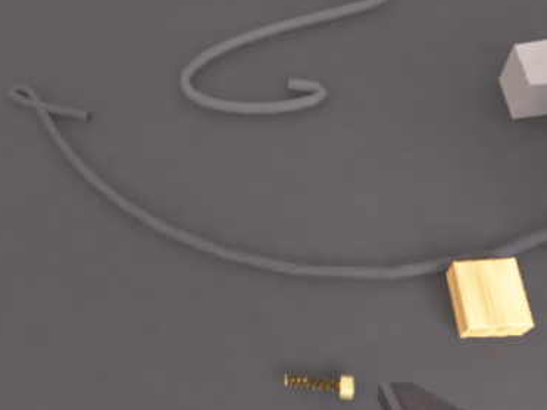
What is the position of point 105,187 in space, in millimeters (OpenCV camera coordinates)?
(-92, -10, 266)

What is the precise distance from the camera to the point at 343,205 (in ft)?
0.83

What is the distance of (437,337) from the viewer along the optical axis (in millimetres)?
222

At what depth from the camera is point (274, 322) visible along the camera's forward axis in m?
0.23

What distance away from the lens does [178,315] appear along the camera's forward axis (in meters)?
0.24

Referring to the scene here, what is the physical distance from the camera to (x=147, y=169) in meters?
0.28

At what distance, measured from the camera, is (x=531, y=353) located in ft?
0.71

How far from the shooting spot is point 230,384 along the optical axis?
21.9 centimetres

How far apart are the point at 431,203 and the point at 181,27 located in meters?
0.19

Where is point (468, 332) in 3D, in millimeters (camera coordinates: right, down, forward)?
(77, 52, 214)

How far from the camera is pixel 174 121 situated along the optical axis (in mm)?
289
